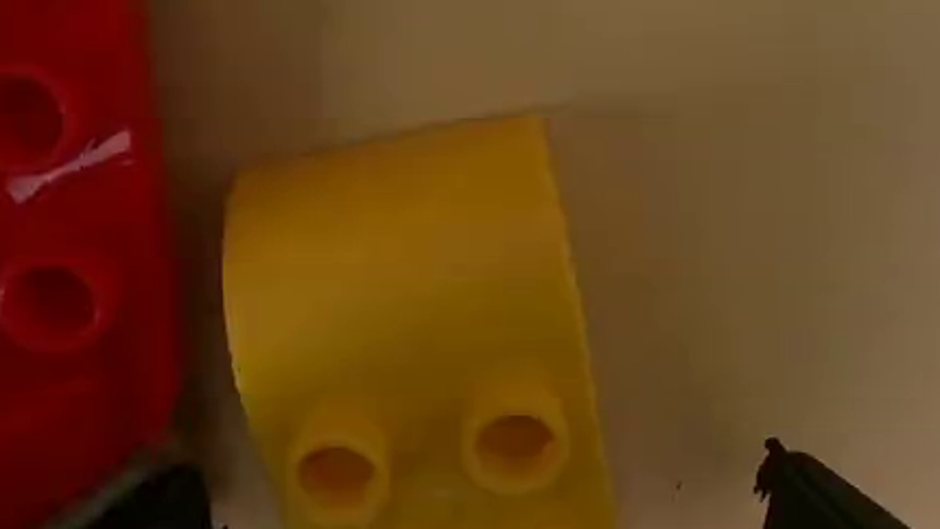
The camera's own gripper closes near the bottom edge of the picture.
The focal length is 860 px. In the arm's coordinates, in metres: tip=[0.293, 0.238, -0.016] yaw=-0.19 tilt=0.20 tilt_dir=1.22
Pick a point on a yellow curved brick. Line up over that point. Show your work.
Yellow curved brick: pixel (427, 322)
Where the gripper would land: (490, 505)
Offset right in the picture ≈ -0.006 m
Offset up in the picture ≈ 0.027 m
Picture right, in the arm's axes = (cos(yaw), sin(yaw)) = (cos(-0.19), sin(-0.19)) = (0.982, -0.189)
Picture up, in the arm's axes = (-sin(yaw), cos(yaw)) = (0.189, 0.982)
Move = offset right × picture right + offset up × picture up = -0.006 × (0.982, -0.189) + 0.027 × (0.189, 0.982) = (-0.001, 0.028) m
Target = tip + move = (0.293, 0.238) + (-0.001, 0.028) = (0.292, 0.266) m
Distance to move = √((-0.001)² + 0.028²) = 0.028 m
Lined up before moving (within 0.02 m)? 0.028 ≥ 0.02, so no
